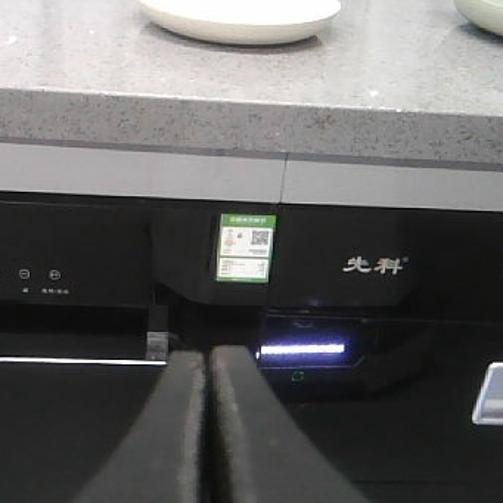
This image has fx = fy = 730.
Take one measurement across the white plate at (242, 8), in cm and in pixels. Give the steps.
Real span ≈ 18.1 cm
Opposite edges: (143, 8), (340, 8)
Span in pixels = 340 - 143 = 197 px
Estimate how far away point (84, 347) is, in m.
0.630
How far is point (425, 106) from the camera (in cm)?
54.0
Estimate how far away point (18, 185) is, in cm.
56.0
